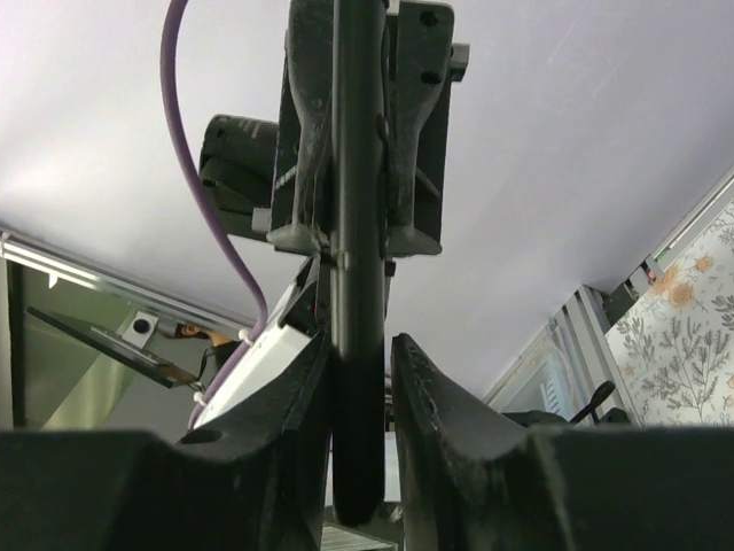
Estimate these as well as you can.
Input: Depth estimate for the spot at (404, 229), please.
1. 142 millimeters 2. 386 millimeters 3. 235 millimeters
Output: 1. 142 millimeters
Input: Is the spot at (513, 257) farther from the camera than the spot at (497, 136), or is it the other way around?
1. the spot at (497, 136) 2. the spot at (513, 257)
Output: 2. the spot at (513, 257)
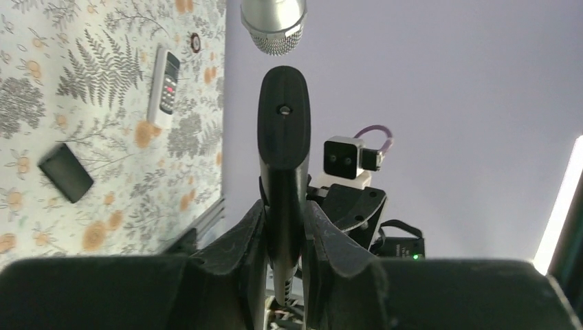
Input: Depth estimate for the spot at (539, 71), please.
1. 189 millimeters 2. 725 millimeters 3. 371 millimeters
Output: 2. 725 millimeters
Input: Is the spot at (194, 199) farther from the camera than the spot at (49, 18), or is it the other way around?
1. the spot at (49, 18) 2. the spot at (194, 199)
Output: 2. the spot at (194, 199)
